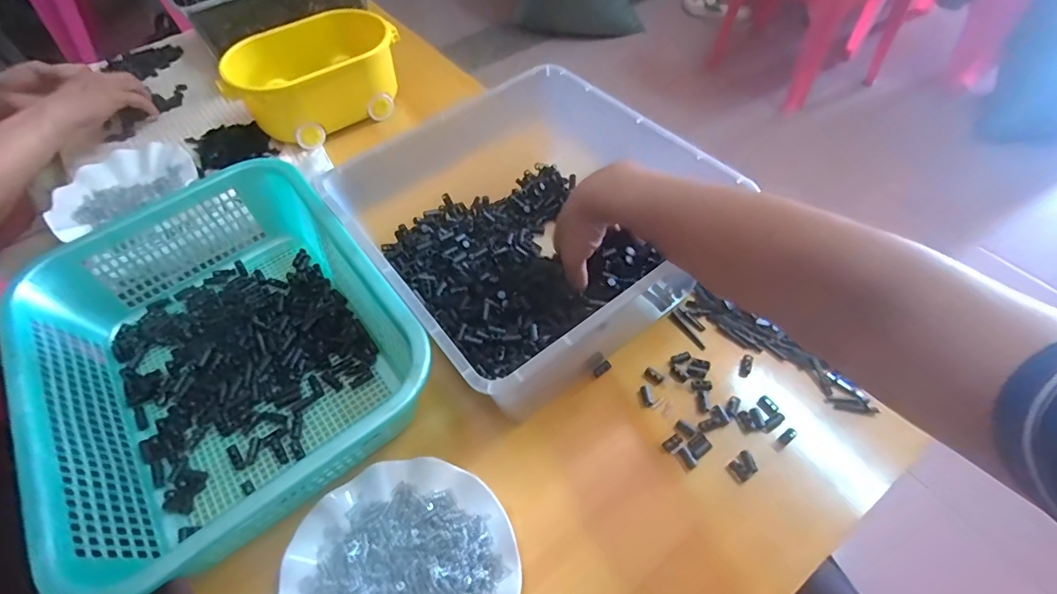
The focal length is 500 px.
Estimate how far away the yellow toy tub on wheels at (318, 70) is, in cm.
74.9
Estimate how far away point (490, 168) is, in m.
0.452
